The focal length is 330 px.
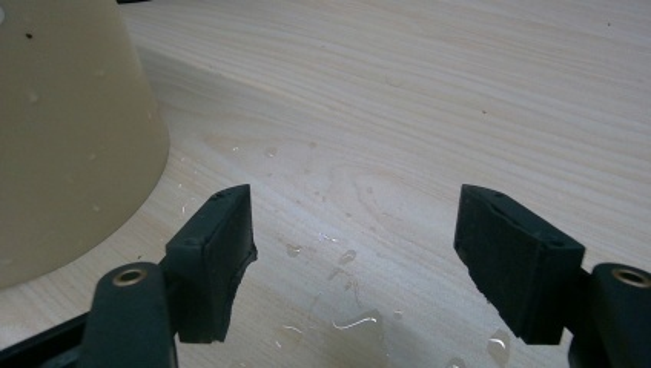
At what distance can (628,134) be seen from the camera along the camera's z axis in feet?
0.619

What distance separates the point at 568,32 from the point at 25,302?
0.376 metres

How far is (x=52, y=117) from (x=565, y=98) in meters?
0.264

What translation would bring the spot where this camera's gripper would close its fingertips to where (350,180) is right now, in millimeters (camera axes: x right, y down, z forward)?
(4, -8, 56)

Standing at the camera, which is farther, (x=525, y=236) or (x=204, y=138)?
(x=204, y=138)

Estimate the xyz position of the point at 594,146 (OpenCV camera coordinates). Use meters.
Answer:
(0.149, -0.021, 0.183)

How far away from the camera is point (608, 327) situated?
2.15 inches

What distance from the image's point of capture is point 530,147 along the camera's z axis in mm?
182

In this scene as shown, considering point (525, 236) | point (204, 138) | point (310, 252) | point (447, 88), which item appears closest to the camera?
point (525, 236)

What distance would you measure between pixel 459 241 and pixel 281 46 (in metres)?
0.206

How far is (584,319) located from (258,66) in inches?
8.77

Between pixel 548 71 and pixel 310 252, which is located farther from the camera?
pixel 548 71

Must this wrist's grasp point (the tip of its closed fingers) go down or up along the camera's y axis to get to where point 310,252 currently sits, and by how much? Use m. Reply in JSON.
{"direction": "down", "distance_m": 0.023}

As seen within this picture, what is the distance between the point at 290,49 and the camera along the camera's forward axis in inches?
9.70

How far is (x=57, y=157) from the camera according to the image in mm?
116

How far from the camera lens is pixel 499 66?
23.1 cm

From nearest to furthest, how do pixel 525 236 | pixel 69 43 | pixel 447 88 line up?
1. pixel 525 236
2. pixel 69 43
3. pixel 447 88

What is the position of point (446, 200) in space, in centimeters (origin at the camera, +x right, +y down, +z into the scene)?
(5.8, 0.8, 16.0)

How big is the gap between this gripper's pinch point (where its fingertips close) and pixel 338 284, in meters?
0.041

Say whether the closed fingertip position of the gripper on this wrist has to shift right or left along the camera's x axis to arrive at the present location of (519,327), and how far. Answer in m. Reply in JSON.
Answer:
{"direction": "right", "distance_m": 0.034}

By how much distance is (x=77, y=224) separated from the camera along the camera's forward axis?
0.440ft

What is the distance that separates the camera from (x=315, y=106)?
0.205 m

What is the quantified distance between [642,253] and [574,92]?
11.6 cm

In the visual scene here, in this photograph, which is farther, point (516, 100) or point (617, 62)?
point (617, 62)

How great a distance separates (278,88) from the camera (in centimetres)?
21.7

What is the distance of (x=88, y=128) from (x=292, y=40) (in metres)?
0.171

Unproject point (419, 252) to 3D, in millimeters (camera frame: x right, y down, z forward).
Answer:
(41, 30, 143)
